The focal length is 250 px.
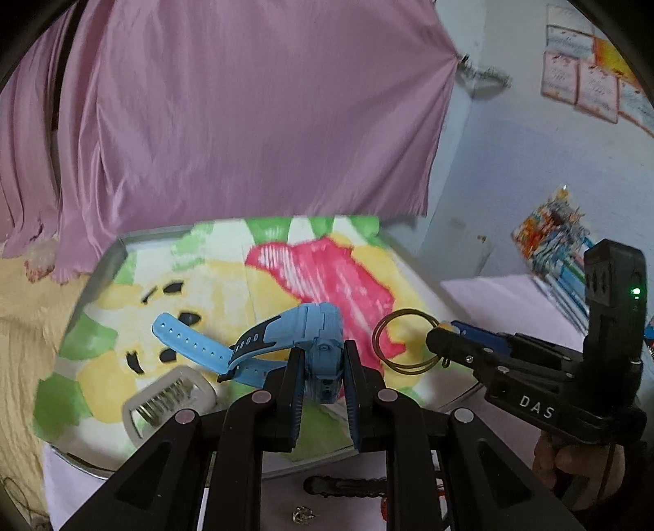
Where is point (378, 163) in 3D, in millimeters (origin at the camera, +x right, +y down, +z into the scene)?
(221, -483, 906)

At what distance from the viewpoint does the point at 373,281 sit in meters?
0.287

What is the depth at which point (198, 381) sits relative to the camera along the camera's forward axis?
12.8 centimetres

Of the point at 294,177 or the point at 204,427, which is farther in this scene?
the point at 294,177

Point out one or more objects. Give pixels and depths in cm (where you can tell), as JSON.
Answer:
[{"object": "tray", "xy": [102, 270]}, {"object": "small earring", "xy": [303, 517]}, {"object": "blue watch", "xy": [303, 335], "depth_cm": 10.5}, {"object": "dark bracelet", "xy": [348, 486]}, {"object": "pink curtain", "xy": [245, 123], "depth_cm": 67.6}, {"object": "pale hair clip", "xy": [168, 398], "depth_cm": 11.9}]

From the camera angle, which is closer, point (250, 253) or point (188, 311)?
point (188, 311)

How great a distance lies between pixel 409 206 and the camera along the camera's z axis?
44.58 inches

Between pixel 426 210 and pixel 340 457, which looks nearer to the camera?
pixel 340 457

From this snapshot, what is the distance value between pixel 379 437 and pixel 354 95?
3.283 feet

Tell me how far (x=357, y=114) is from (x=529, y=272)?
0.954m

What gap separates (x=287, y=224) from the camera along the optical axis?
11.60 inches

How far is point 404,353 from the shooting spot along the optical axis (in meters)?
0.212

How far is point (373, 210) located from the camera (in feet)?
3.484

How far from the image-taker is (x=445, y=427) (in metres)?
0.062

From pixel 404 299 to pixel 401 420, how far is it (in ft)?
0.727

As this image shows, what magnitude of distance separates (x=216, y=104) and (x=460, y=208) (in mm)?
1223

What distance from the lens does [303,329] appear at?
107 mm

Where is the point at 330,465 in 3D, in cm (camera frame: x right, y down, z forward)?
(0.5, 11.5, 13.0)
